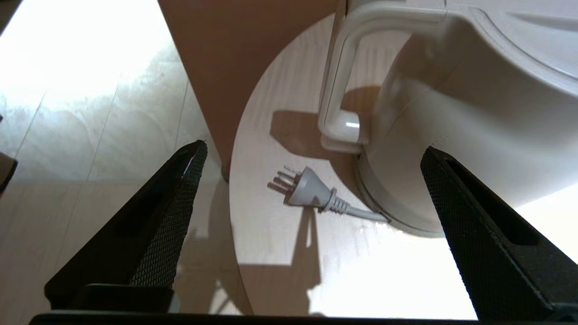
Camera distance of the spot at pixel (205, 188) in cm? Digits only. 116.5
Along the viewing direction, how far away is the spot at pixel (132, 47) in cm? Digits only. 149.7
How far back from the lens is the plug seen at (305, 192) in cm? Digits only. 27.6
For my depth test, please say which of the spot at pixel (484, 21) and the spot at pixel (19, 183) is the farther object. spot at pixel (19, 183)
The spot at pixel (220, 236) vs the spot at pixel (520, 44): is the first one farther from the camera? True or false? True.
How much distance separates the camera from the spot at pixel (455, 285) in cm? Digits only. 27.4
Q: distance between the spot at pixel (205, 188) and the plug seen at (305, 192) in cm? Digits only. 95.5
